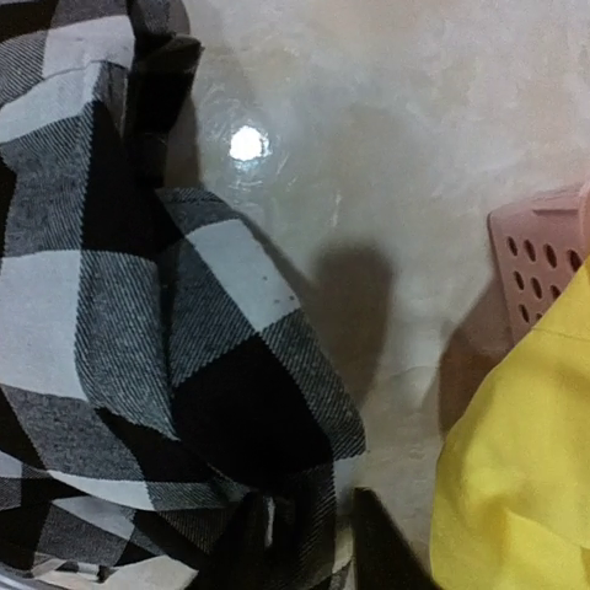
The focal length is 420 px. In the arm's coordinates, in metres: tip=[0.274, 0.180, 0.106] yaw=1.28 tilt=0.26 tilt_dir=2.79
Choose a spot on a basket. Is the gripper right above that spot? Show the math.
Basket: pixel (543, 234)
Where the gripper would land: (303, 373)
Gap right in the picture: about 0.083 m
Gap up in the picture: about 0.065 m
Picture right, in the arm's axes = (cos(yaw), sin(yaw)) = (cos(1.28), sin(1.28)) = (0.287, 0.958)
Picture up, in the arm's axes = (-sin(yaw), cos(yaw)) = (-0.958, 0.287)
Move = gap right * picture right + gap up * picture up = 0.083 * (0.287, 0.958) + 0.065 * (-0.958, 0.287) = (-0.038, 0.098) m
New position = tip + move = (0.274, 0.180) + (-0.038, 0.098) = (0.236, 0.278) m
Distance to move = sqrt((-0.038)^2 + 0.098^2) = 0.105 m
Lined up (within 0.02 m)? 0.105 >= 0.02, so no
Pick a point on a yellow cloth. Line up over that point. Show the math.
Yellow cloth: pixel (566, 472)
Where the gripper would land: (303, 373)
Gap right in the picture: about 0.073 m
Gap up in the picture: about 0.000 m
Picture right, in the arm's axes = (cos(yaw), sin(yaw)) = (cos(1.28), sin(1.28)) = (0.287, 0.958)
Picture up, in the arm's axes = (-sin(yaw), cos(yaw)) = (-0.958, 0.287)
Move = gap right * picture right + gap up * picture up = 0.073 * (0.287, 0.958) + 0.000 * (-0.958, 0.287) = (0.021, 0.070) m
New position = tip + move = (0.274, 0.180) + (0.021, 0.070) = (0.295, 0.250) m
Distance to move = sqrt(0.021^2 + 0.070^2) = 0.073 m
Lined up to begin with (within 0.02 m)? 0.073 >= 0.02, so no
